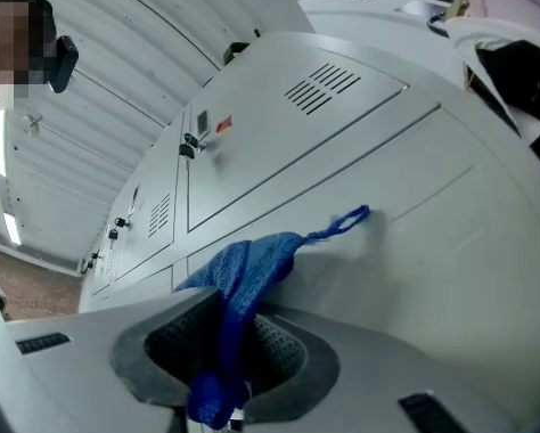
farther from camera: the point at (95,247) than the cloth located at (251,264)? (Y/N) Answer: Y
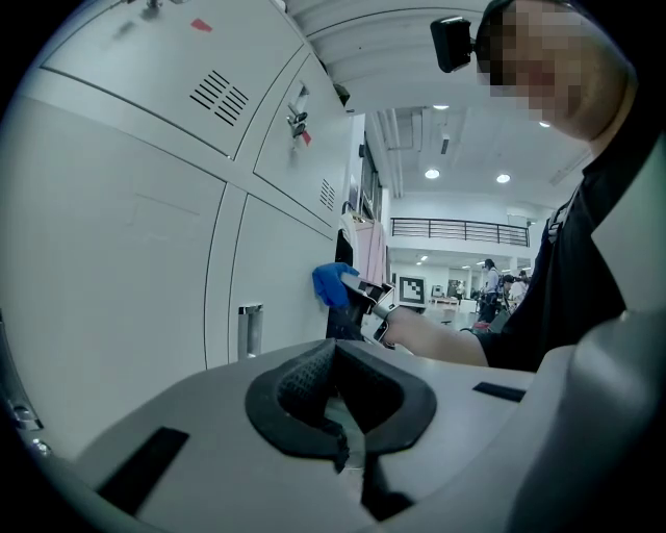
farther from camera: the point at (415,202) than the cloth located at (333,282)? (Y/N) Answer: Y
